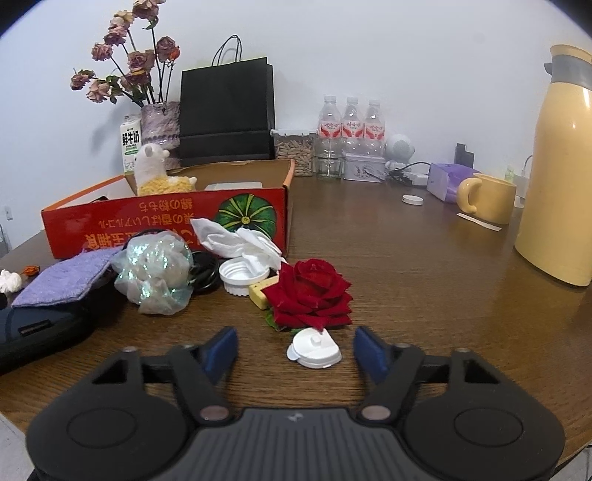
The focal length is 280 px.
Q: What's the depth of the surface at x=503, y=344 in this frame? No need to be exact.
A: 16 centimeters.
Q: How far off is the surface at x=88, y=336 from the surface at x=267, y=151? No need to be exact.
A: 61 centimeters.
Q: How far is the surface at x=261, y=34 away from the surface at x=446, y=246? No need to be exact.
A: 77 centimeters.
